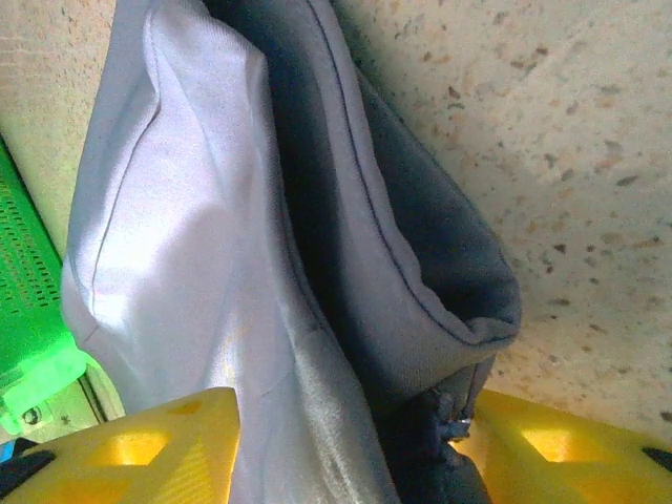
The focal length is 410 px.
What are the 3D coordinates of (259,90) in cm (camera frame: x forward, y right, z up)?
(8.7, -1.7, 3.5)

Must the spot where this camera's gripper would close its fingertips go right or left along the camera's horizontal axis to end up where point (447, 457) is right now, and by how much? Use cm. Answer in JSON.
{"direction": "right", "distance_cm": 2.1}

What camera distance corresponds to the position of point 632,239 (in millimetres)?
64

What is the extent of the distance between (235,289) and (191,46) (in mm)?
78

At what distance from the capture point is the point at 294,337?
0.083 m

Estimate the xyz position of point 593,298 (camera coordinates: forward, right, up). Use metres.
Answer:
(0.071, 0.045, -0.007)

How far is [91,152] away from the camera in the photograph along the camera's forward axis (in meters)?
0.203

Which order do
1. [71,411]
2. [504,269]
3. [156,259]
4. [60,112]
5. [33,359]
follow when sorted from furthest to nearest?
[71,411]
[33,359]
[60,112]
[156,259]
[504,269]

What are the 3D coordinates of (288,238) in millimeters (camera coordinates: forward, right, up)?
(88, -10, 4)

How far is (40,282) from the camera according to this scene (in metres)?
0.413

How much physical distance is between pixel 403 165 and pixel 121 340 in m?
0.258

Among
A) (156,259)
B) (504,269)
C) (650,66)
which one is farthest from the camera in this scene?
(156,259)

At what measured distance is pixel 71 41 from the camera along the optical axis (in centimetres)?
21.6

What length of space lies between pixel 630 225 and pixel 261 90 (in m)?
0.073

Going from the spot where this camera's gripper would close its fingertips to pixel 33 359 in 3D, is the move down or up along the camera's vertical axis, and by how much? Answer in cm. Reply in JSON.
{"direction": "down", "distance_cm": 6.4}

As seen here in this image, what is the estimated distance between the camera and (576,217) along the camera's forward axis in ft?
0.226

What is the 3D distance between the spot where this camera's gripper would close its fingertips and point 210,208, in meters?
0.087

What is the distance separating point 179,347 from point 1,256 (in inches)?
12.50

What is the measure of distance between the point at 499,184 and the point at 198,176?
0.338 feet

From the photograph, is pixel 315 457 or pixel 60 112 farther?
pixel 60 112

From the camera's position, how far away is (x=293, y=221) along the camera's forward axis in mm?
101

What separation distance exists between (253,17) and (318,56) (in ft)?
0.078

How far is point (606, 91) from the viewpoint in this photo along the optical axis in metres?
0.061

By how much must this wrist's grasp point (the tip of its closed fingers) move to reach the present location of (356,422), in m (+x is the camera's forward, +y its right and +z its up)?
(-0.016, 0.002, 0.003)

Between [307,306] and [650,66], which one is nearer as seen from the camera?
[650,66]

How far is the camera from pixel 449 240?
8.4 cm
